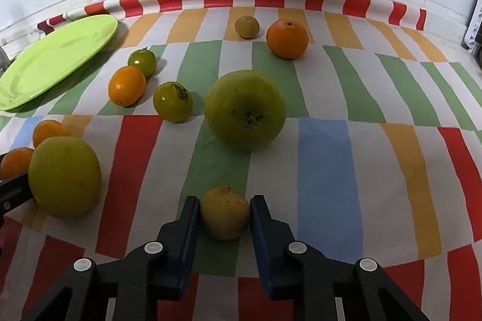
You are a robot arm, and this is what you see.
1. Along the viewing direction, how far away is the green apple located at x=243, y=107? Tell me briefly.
The camera is 12.9 cm from the green apple located at x=243, y=107.
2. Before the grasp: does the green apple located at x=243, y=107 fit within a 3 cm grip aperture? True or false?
False.
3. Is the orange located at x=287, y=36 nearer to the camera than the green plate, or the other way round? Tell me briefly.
Pretty sure it's the orange.
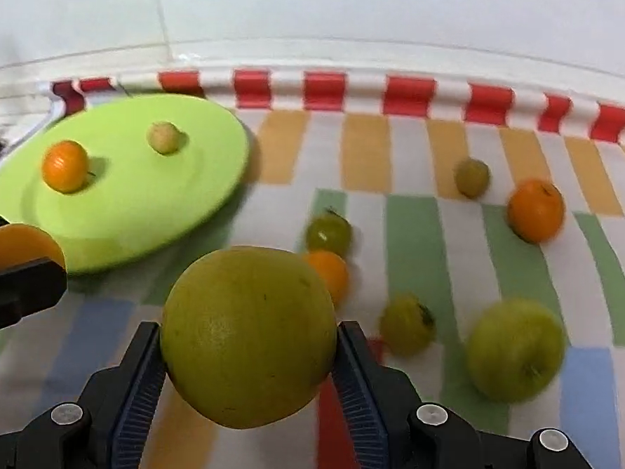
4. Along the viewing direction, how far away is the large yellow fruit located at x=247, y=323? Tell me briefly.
The camera is 10.1 cm from the large yellow fruit located at x=247, y=323.
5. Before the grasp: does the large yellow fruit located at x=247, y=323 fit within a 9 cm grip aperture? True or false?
True.
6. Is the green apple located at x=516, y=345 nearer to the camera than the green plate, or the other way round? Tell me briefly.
Pretty sure it's the green apple.
